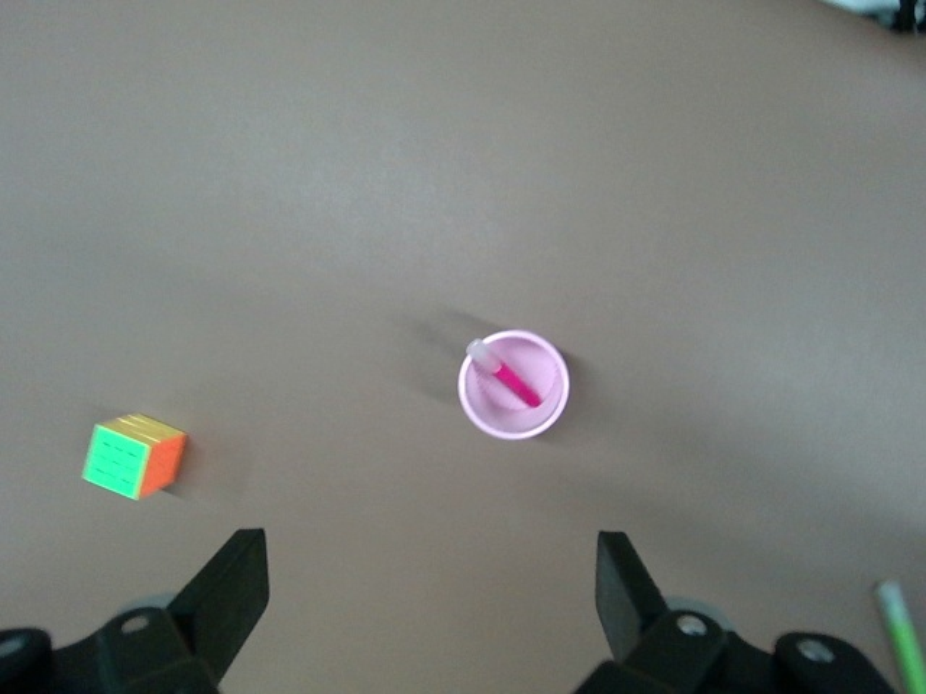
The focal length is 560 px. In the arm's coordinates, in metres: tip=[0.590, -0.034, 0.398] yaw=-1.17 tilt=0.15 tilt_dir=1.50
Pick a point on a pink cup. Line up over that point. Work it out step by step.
Pink cup: at (494, 408)
Spot straight below the gripper: (508, 409)
Offset right in the picture: about -0.014 m
Offset up in the picture: about 0.001 m
Picture right, in the arm's axes = (cos(yaw), sin(yaw)) = (cos(-1.17), sin(-1.17)) = (0.390, -0.921)
Picture up, in the arm's axes = (-sin(yaw), cos(yaw)) = (0.921, 0.390)
Move = offset right * picture right + offset up * picture up = -0.014 * (0.390, -0.921) + 0.001 * (0.921, 0.390) = (-0.005, 0.013) m
Target = tip + move = (0.590, -0.034) + (-0.005, 0.013) = (0.585, -0.021) m
Distance to move = sqrt((-0.005)^2 + 0.013^2) = 0.014 m
Lined up before moving (within 0.02 m)? 0.014 < 0.02, so yes
